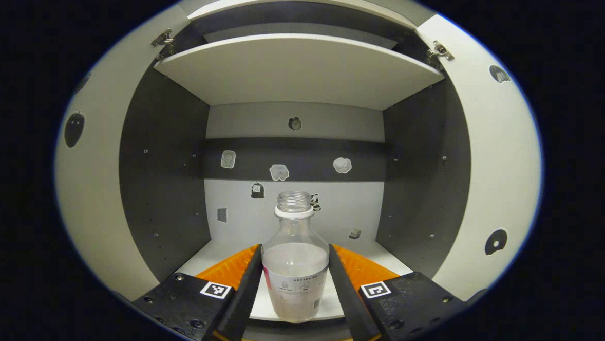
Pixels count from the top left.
[request] Where along the depth axis is point (171, 202), counting from the camera? Answer in a sentence.
[reply] The distance between the camera and point (171, 202) comes out to 229 millimeters.
[request] Any idea how far the bottle at pixel (295, 259) is from point (418, 261)? Answer in a sentence.
[reply] The direct distance between the bottle at pixel (295, 259) and point (418, 261) works out to 276 millimeters.
[request] Which is nearer to us in this shot, point (175, 86) or the bottle at pixel (295, 259)? Answer in a sentence.
[reply] Point (175, 86) and the bottle at pixel (295, 259) differ in depth, and the closer of them is the bottle at pixel (295, 259).
[request] 90 millimeters: is point (307, 55) farther than that from the camera? Answer yes or no.
[reply] Yes.
[request] Seen from the camera, which is farther off, point (416, 257) or point (204, 203)? Answer in a sentence.
[reply] From the camera's viewpoint, the farther of point (416, 257) and point (204, 203) is point (204, 203).
